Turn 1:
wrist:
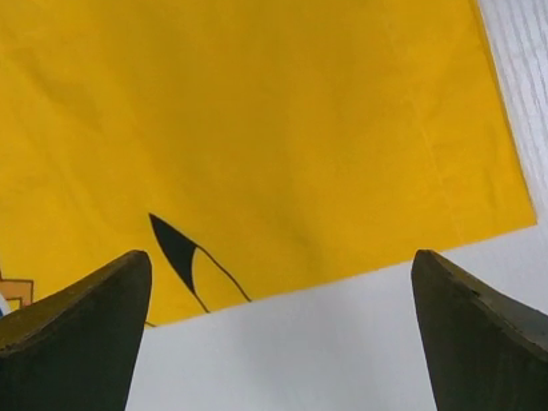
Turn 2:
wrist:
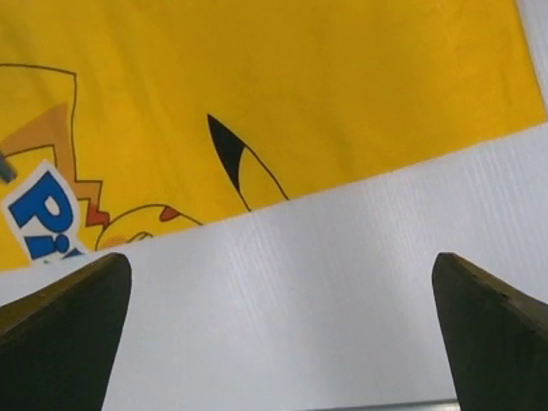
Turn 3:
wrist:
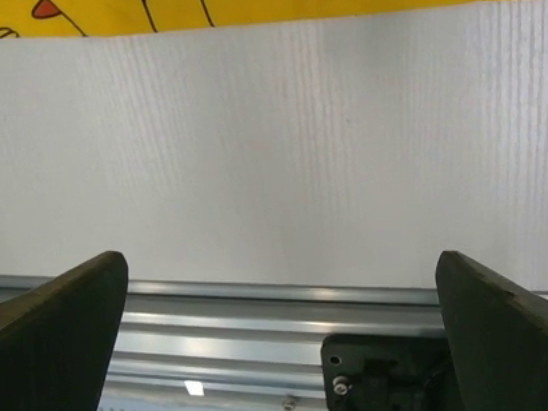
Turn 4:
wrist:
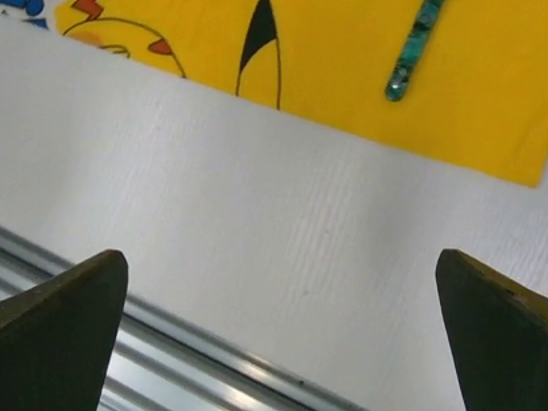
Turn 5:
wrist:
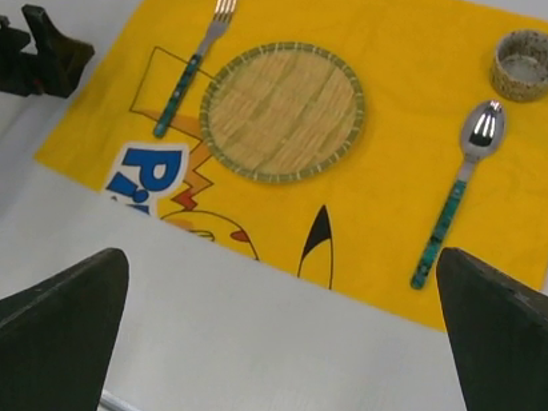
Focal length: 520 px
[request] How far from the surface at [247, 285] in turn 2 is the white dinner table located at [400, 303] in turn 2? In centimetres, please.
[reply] 12.0
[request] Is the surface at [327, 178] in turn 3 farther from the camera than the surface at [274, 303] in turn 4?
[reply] no
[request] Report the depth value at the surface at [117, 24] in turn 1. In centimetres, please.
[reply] 29.5
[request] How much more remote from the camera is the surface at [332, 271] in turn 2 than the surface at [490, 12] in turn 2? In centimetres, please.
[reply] 8.3
